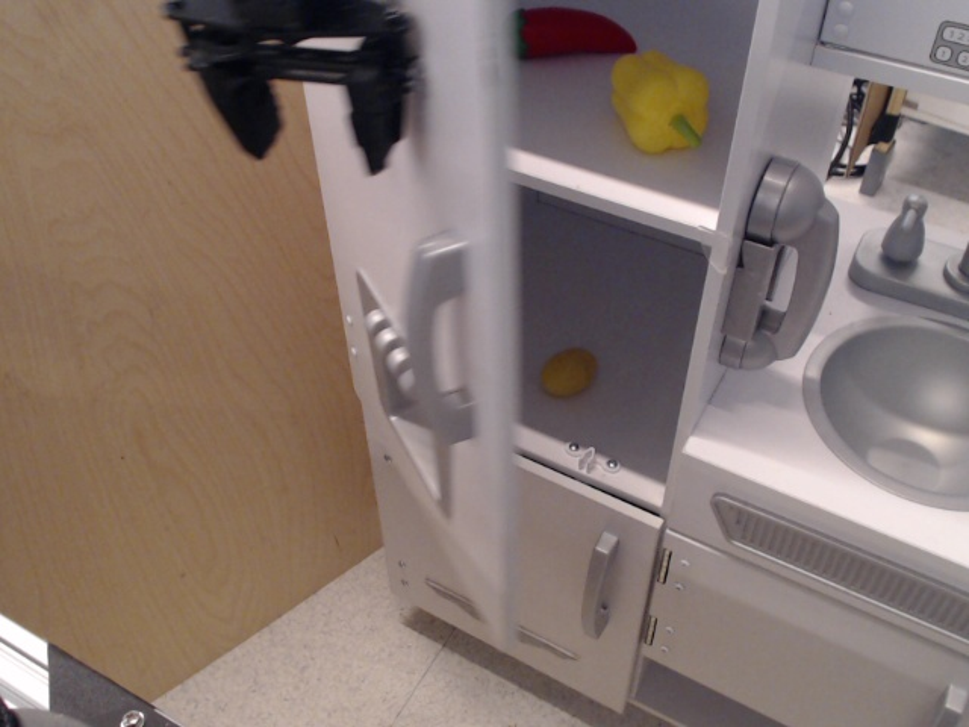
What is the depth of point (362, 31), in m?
0.338
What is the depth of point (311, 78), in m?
0.365
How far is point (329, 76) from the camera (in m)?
0.362
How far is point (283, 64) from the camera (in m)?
0.364
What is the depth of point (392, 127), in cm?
39.2
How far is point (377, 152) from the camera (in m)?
0.376
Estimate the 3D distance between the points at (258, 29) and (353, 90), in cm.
4.1
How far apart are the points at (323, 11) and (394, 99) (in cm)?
4.1
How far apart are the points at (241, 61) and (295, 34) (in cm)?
4.0
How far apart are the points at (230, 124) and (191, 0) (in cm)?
5.1
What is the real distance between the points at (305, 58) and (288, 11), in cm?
2.9
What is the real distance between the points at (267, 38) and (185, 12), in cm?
3.9
